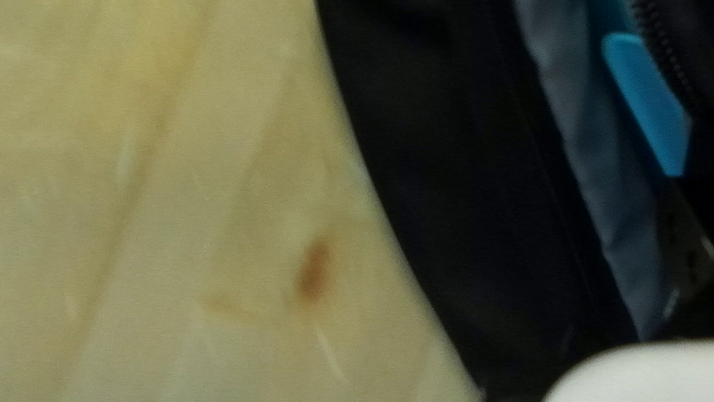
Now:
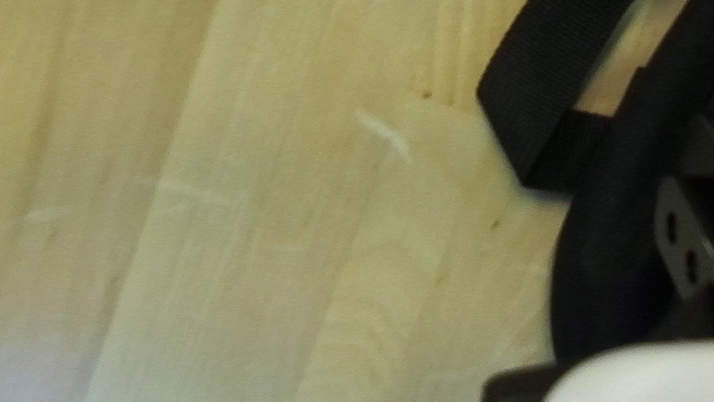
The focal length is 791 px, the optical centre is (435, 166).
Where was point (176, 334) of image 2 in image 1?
out of view
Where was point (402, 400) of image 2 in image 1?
out of view
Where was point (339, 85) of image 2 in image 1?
out of view
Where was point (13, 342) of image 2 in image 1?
out of view
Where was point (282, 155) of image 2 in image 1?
out of view
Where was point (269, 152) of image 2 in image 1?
out of view
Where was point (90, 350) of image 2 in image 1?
out of view
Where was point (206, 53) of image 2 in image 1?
out of view
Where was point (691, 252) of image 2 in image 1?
on the gripper
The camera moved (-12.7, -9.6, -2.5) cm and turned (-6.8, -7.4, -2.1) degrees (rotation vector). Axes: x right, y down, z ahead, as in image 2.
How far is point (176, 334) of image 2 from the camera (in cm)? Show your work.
Same point in image 1: out of view, so can't triangulate
Depth ≈ 22.2 cm
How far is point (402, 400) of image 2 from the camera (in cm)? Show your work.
Same point in image 1: out of view, so can't triangulate
Depth ≈ 24.6 cm
